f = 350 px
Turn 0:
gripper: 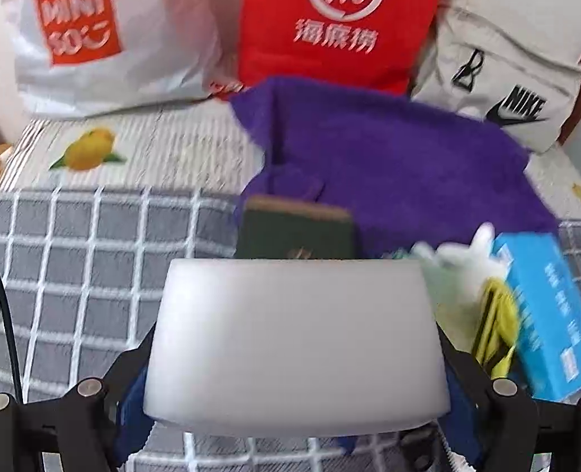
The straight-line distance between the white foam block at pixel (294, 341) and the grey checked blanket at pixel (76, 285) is 8.7 inches.
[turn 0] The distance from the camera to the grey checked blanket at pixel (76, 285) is 9.1 inches.
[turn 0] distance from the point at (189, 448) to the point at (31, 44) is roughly 15.3 inches
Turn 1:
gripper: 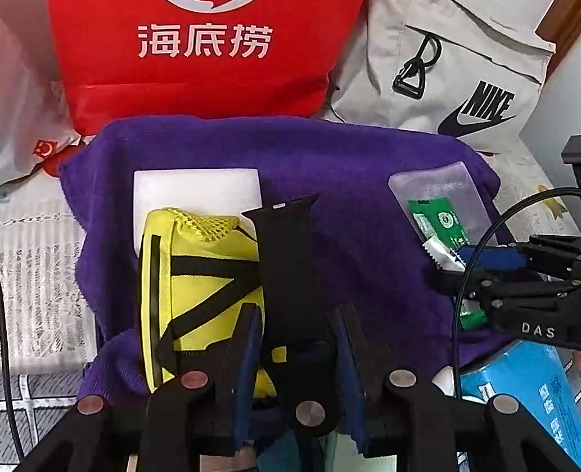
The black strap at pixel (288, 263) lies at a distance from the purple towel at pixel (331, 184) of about 6.7 inches.
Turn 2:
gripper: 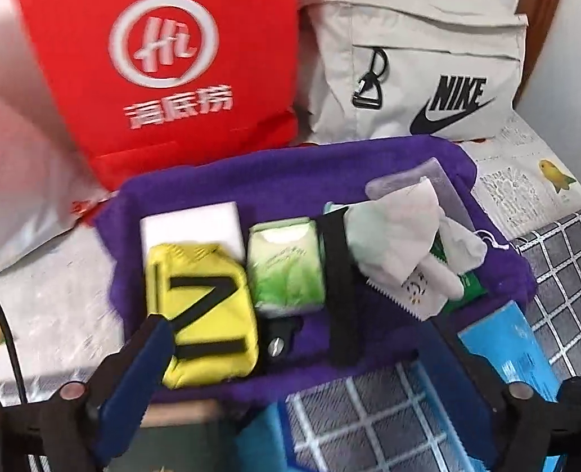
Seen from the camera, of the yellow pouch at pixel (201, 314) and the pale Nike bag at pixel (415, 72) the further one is the pale Nike bag.
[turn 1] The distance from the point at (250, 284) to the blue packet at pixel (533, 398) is 7.9 inches.
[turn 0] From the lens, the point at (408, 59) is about 14.9 inches away.
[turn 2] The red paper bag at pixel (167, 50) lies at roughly 9.4 inches from the camera.
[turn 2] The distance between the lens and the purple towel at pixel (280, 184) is 13.5 inches.
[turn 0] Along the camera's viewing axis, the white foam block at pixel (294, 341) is 3.5 inches out.
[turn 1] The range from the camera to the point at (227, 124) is 9.9 inches.
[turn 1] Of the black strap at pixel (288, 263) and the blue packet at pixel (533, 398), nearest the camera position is the black strap.
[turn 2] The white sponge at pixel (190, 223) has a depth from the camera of 10.8 inches.
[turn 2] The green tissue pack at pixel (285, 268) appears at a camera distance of 10.1 inches.
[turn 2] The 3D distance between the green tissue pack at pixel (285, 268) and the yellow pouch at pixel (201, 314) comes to 2.8 inches.
